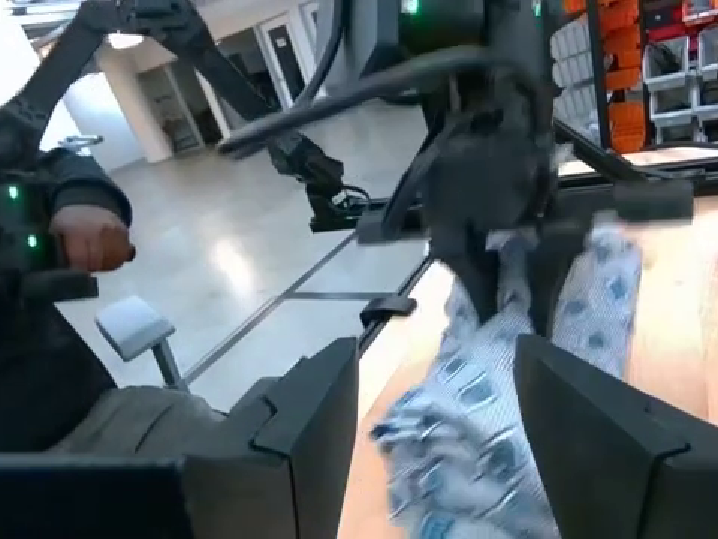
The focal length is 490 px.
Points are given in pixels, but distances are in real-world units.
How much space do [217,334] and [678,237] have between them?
7.379 ft

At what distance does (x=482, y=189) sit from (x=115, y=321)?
83.1cm

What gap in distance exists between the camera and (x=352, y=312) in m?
2.206

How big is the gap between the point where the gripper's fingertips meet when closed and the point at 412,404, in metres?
0.119

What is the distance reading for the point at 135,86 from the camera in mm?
5375

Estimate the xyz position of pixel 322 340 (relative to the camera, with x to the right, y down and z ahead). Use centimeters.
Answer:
(-15.1, 30.2, 206.5)

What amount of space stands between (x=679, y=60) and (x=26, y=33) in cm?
545.1

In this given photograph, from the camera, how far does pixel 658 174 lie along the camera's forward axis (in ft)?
1.785

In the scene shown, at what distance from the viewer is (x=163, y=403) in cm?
67.0

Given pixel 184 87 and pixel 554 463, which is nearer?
pixel 554 463

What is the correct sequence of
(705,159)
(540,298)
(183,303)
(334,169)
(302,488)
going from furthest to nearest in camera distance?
(183,303)
(334,169)
(705,159)
(540,298)
(302,488)

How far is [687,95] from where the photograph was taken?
74.20 inches

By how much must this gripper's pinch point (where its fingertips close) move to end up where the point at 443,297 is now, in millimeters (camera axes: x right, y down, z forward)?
(73, 10, 399)

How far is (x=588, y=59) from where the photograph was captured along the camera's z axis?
2299 mm

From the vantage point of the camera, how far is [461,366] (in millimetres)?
228

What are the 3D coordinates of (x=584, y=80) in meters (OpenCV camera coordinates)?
(1.146, -0.962, 2.390)

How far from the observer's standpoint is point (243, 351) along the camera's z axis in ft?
7.232

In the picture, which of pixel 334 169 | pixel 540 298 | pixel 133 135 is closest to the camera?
pixel 540 298

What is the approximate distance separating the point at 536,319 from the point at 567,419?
161mm

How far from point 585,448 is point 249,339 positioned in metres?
2.298

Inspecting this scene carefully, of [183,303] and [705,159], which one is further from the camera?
[183,303]

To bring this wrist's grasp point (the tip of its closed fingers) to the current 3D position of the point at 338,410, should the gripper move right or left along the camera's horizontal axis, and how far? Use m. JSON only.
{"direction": "left", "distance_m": 0.021}

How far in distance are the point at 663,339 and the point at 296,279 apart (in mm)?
2461

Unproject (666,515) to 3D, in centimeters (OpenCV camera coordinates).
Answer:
(3.6, 2.9, 5.4)

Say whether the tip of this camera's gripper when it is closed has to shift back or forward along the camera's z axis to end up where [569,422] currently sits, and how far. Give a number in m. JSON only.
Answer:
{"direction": "back", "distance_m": 0.031}

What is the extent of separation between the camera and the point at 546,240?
228 millimetres

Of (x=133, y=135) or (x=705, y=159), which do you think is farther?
(x=133, y=135)
